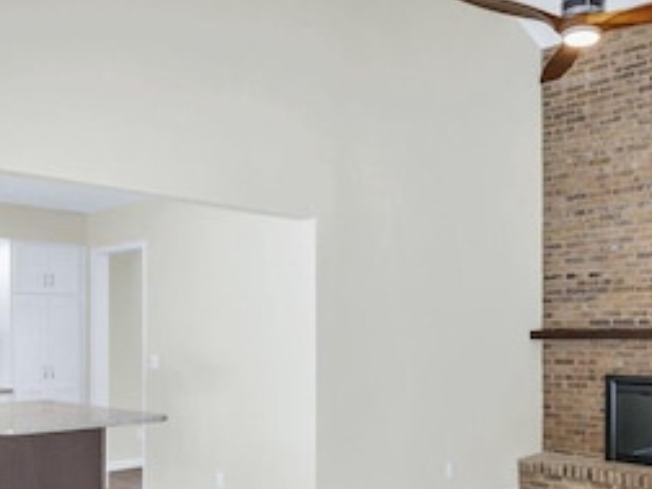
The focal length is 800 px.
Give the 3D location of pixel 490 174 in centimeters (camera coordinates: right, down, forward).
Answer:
(128, -52, 624)

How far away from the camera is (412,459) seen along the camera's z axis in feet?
17.6

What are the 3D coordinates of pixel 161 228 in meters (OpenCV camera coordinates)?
(-1.24, -0.09, 6.21)

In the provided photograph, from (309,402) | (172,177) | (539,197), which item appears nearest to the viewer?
(172,177)

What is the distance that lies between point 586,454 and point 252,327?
9.83ft

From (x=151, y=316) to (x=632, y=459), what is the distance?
389cm

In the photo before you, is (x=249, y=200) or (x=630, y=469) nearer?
(x=249, y=200)

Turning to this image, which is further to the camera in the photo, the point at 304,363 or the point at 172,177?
the point at 304,363

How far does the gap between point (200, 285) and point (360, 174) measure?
56.4 inches

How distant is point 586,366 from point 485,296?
1087 millimetres

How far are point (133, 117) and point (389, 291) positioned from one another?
215 centimetres

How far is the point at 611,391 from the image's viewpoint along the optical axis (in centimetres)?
611

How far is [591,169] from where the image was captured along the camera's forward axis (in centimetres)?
650

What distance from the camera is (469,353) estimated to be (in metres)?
5.87

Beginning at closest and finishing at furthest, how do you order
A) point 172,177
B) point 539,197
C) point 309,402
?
point 172,177, point 309,402, point 539,197

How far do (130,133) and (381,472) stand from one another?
8.86ft

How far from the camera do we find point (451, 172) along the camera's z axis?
19.2 feet

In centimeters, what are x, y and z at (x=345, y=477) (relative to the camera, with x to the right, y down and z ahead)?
(13, 148, 489)

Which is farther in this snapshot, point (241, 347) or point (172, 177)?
point (241, 347)

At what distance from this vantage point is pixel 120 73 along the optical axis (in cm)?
385

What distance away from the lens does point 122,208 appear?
23.5ft

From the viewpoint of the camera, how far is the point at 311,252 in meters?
4.90

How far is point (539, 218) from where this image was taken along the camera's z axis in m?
6.73
